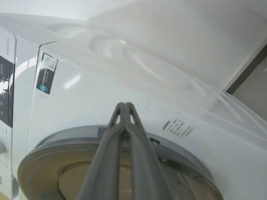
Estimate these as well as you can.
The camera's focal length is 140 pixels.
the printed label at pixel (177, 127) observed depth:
0.24 m
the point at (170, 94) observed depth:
0.26 m
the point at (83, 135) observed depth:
0.23 m
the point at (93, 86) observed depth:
0.21 m
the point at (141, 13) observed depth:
0.61 m
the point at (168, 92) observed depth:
0.27 m
